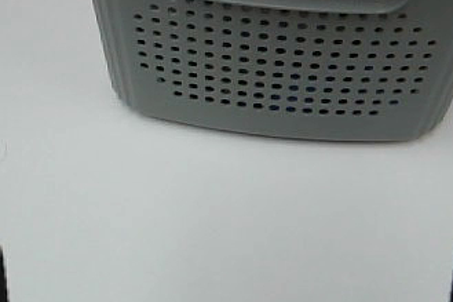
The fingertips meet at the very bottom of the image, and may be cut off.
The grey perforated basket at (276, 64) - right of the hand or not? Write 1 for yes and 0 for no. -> 1
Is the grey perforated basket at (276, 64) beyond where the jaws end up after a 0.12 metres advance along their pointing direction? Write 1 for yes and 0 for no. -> 1
